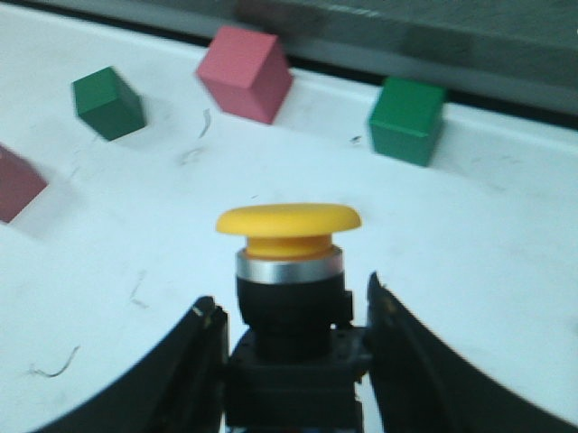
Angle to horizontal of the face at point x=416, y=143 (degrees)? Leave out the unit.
89
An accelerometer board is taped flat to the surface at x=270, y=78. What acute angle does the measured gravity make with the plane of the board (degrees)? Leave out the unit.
2
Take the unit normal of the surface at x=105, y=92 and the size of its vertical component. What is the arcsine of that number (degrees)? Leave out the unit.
89
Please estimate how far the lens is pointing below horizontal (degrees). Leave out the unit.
63
